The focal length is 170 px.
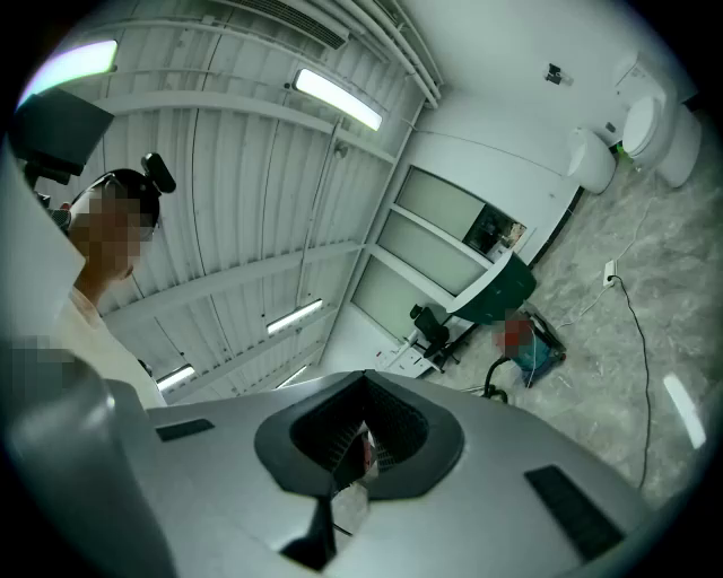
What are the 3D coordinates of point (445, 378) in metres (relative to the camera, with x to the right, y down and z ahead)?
(1.299, 1.423, 2.357)

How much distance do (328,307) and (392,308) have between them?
5.505ft

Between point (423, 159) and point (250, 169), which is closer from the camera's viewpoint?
point (250, 169)

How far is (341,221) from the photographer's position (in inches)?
110.89

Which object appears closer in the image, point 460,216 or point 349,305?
point 460,216

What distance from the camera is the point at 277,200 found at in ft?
5.541

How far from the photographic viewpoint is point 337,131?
1.406 metres

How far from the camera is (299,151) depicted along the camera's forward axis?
1480 millimetres

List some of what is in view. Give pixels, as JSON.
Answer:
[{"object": "vacuum cleaner", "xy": [528, 343]}]

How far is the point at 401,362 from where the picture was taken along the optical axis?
337.1 cm

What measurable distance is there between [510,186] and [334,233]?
2850 mm

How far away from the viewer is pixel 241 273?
1.769m

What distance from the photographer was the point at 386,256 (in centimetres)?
341.5

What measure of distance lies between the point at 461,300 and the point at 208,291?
327.4 centimetres

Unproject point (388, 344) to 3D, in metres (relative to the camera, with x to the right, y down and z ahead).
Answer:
(0.614, 1.393, 4.076)

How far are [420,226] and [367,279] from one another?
1739mm

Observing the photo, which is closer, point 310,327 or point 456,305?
point 456,305

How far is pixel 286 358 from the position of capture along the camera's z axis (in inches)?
171.47
